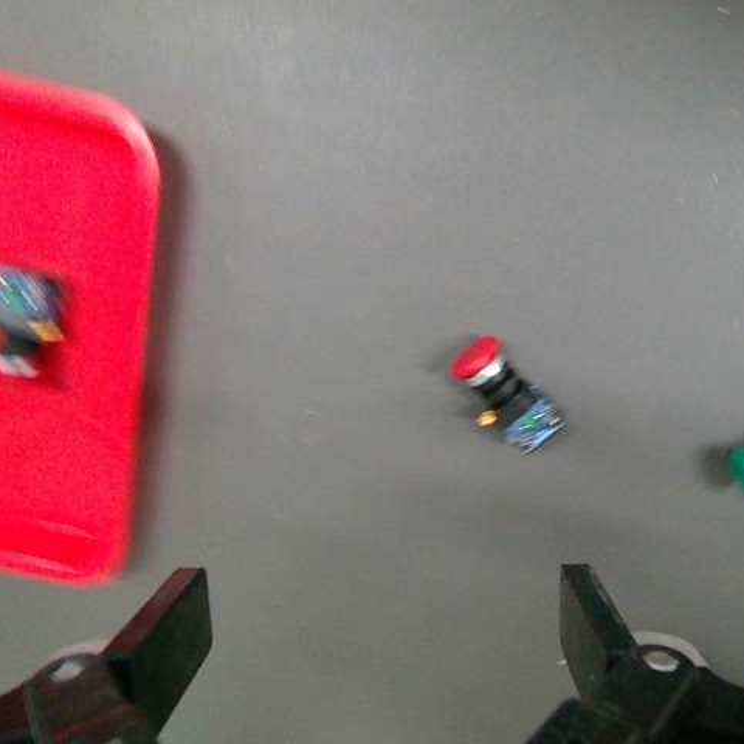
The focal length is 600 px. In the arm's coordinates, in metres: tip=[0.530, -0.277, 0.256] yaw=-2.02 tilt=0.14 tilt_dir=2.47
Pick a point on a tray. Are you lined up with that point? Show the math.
Tray: pixel (34, 464)
Going straight down, the gripper lands at: (421, 385)
Gap right in the image ≈ -0.287 m
Gap up in the image ≈ -0.056 m
Image right, in the arm's axes = (cos(yaw), sin(yaw)) = (cos(-2.02), sin(-2.02)) = (-0.434, -0.901)
Image up, in the arm's axes = (-sin(yaw), cos(yaw)) = (0.901, -0.434)
Move = gap right · image right + gap up · image up = -0.287 · (-0.434, -0.901) + (-0.056) · (0.901, -0.434) = (0.074, 0.283) m
Target = tip + move = (0.530, -0.277) + (0.074, 0.283) = (0.604, 0.006) m
Length of the move = √(0.074² + 0.283²) = 0.293 m
Lined up (within 0.02 m)? 0.293 ≥ 0.02, so no
